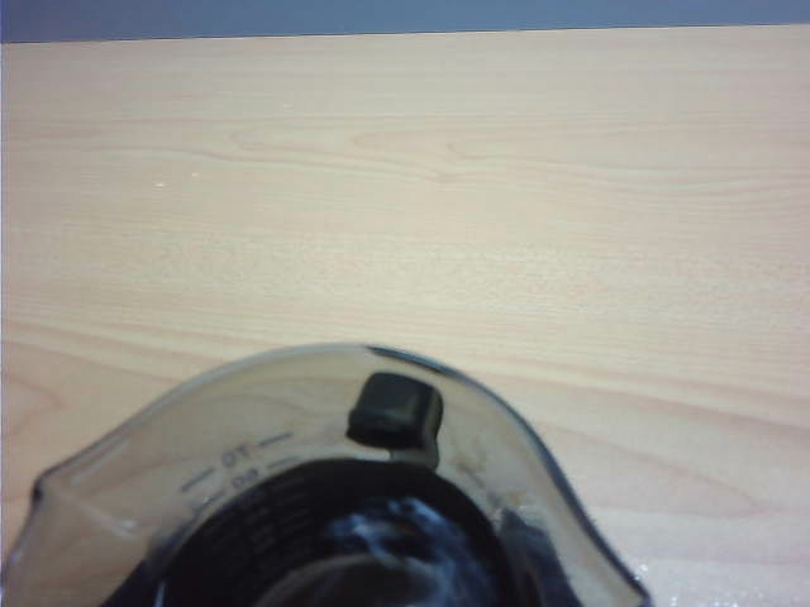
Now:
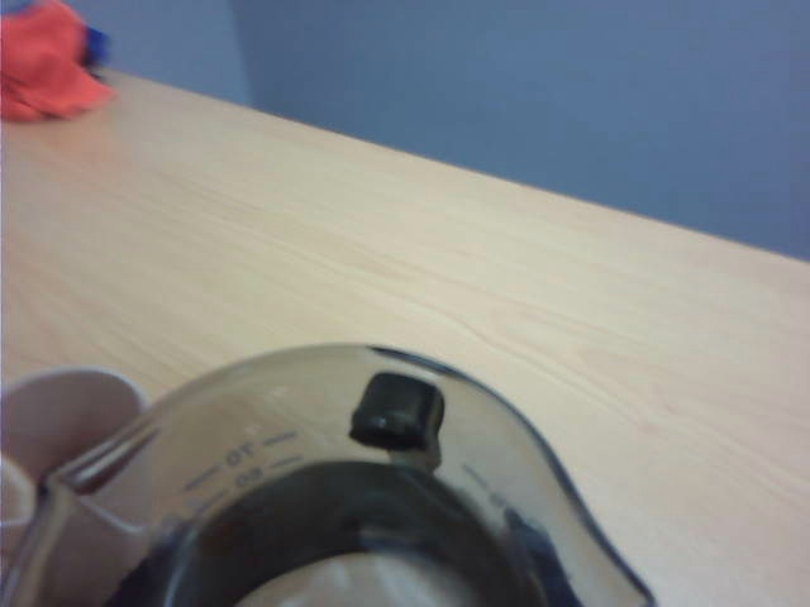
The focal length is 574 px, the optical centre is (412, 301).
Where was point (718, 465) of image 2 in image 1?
[536, 186]
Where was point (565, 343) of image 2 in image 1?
[329, 136]
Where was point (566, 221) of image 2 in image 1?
[309, 50]
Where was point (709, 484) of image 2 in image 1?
[532, 203]
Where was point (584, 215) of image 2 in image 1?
[328, 42]
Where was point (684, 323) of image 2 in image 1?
[460, 91]
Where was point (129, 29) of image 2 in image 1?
out of view
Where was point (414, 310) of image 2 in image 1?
[119, 154]
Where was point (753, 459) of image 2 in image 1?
[572, 170]
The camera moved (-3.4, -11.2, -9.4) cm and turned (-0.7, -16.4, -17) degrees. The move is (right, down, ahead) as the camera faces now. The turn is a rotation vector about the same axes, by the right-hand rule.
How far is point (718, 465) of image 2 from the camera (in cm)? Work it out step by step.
Match in image 1: (536, 186)
Lens distortion: small
Corrected for the turn = (536, 186) rotated by (0.7, 16.4, 17) degrees = (758, 237)
Shift in y = 237 − 465 = -228 px
Pixels from centre = 237 − 301 = -64 px
Depth = (focal length × move down − pixels from centre × move ahead) ÷ shift = (574 × (-11.2) − (-64) × (-9.4)) ÷ (-228) = (-6428.8 − 601.6) ÷ (-228) = -7030.4 ÷ (-228) = 30.8 cm
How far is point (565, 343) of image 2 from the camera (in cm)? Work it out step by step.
Match in image 1: (329, 136)
Lens distortion: small
Corrected for the turn = (329, 136) rotated by (0.7, 16.4, 17) degrees = (546, 134)
Shift in y = 134 − 343 = -209 px
Pixels from centre = 134 − 301 = -167 px
Depth = (focal length × move down − pixels from centre × move ahead) ÷ shift = (574 × (-11.2) − (-167) × (-9.4)) ÷ (-209) = (-6428.8 − 1569.8) ÷ (-209) = -7998.6 ÷ (-209) = 38.3 cm
